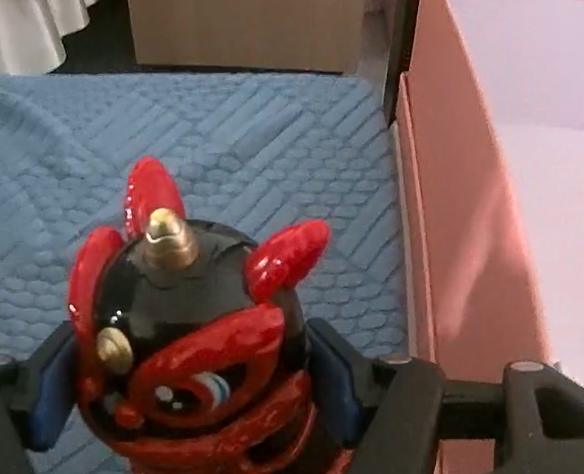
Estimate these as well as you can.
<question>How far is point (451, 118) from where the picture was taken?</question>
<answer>26.0 centimeters.</answer>
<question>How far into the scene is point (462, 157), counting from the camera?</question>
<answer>The depth is 24.3 centimeters.</answer>
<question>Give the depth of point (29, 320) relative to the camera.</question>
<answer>Close to 29.0 centimeters.</answer>
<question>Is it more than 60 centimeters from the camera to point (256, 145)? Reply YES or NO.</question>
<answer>NO</answer>
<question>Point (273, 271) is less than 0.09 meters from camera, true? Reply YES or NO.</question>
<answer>NO</answer>
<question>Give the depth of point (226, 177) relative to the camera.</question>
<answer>35.8 centimeters from the camera.</answer>
